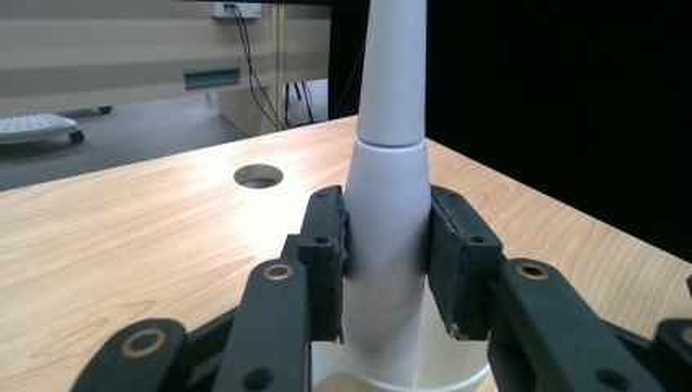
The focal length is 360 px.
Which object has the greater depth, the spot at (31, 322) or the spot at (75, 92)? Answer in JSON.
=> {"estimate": "spot at (75, 92)"}
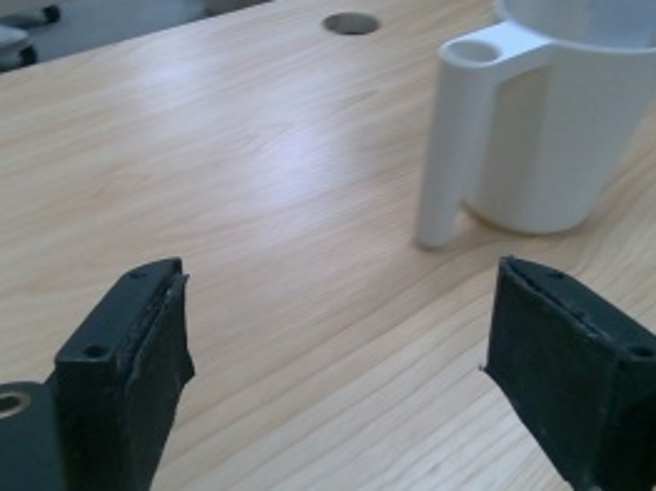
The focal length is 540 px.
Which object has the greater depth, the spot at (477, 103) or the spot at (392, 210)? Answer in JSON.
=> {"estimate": "spot at (392, 210)"}
